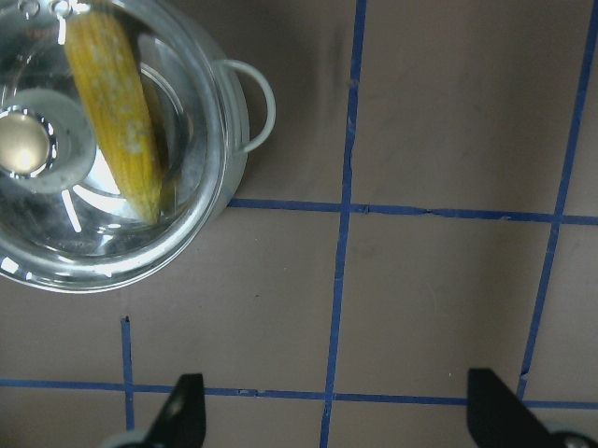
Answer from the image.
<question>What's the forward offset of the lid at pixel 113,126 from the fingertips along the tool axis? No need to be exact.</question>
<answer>Around 21 cm to go.</answer>
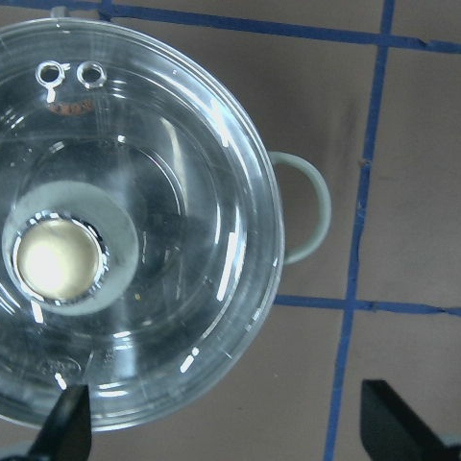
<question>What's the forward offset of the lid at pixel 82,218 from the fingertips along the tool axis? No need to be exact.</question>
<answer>Around 6 cm to go.</answer>
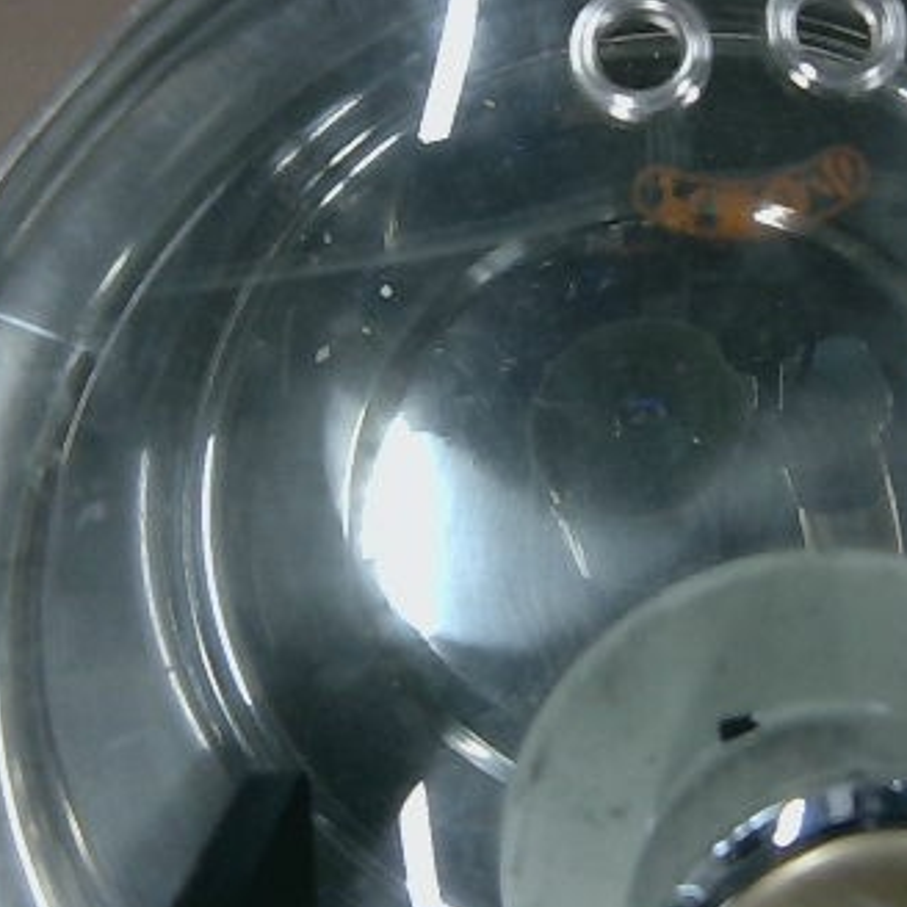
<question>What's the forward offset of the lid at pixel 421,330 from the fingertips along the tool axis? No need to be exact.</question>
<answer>Around 10 cm to go.</answer>
